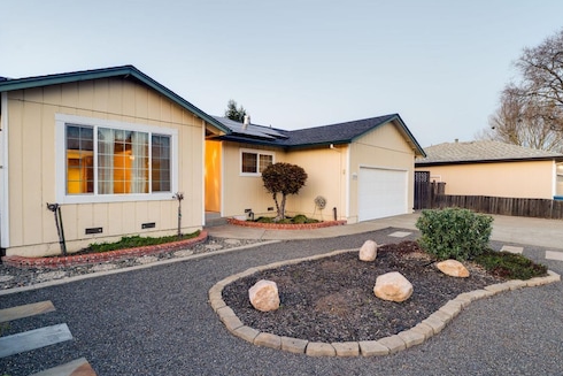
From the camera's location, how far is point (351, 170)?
35.5 feet

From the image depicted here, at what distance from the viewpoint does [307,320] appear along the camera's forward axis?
11.1 ft

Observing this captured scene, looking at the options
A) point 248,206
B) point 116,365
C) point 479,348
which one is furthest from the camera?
point 248,206

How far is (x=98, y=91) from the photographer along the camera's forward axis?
6.22 m

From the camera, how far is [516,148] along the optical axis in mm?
18853

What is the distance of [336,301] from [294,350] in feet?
3.94

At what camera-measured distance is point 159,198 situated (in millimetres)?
7204

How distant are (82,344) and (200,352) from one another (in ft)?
3.92

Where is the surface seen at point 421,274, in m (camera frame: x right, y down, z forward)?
(2.25, 1.41, 5.13)

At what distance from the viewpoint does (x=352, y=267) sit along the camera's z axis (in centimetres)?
538

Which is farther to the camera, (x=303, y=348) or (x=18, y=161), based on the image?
(x=18, y=161)

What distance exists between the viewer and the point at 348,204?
10.8m

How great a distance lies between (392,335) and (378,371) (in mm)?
605

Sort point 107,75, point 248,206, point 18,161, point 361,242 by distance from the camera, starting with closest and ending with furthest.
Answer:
point 18,161
point 107,75
point 361,242
point 248,206

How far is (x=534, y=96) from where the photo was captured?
22.0 m

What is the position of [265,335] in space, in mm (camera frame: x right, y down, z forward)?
(-165, 1448, 2952)

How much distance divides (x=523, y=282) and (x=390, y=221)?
714 centimetres

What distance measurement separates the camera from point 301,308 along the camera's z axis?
365cm

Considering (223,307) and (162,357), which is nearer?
(162,357)

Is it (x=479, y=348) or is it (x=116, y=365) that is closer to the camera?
(x=116, y=365)

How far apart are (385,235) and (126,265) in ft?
23.3

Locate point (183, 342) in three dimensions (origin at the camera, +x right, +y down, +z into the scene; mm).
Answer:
(-975, 1515, 2878)

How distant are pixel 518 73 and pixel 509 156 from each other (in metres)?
9.41
